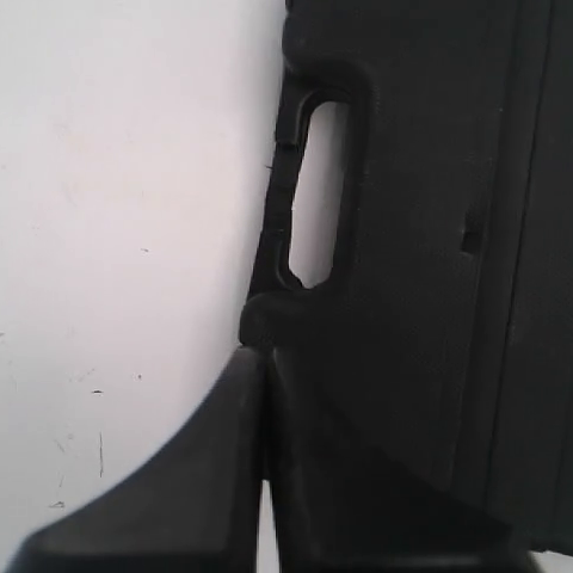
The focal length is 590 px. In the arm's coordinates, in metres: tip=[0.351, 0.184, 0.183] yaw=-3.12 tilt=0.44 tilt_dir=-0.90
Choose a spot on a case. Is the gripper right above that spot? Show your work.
Case: pixel (448, 239)
Going straight down, the gripper lands at: (341, 339)
Offset right in the image ≈ 0.043 m
Offset up in the image ≈ 0.044 m
Image right, in the arm's axes = (cos(yaw), sin(yaw)) = (cos(-3.12), sin(-3.12)) = (-1.000, -0.022)
Image up, in the arm's axes = (-sin(yaw), cos(yaw)) = (0.022, -1.000)
Move = offset right * image right + offset up * image up = 0.043 * (-1.000, -0.022) + 0.044 * (0.022, -1.000) = (-0.042, -0.045) m
Target = tip + move = (0.351, 0.184) + (-0.042, -0.045) = (0.309, 0.139) m
Length of the move = sqrt((-0.042)^2 + (-0.045)^2) = 0.062 m
Lined up (within 0.02 m)? 0.062 >= 0.02, so no
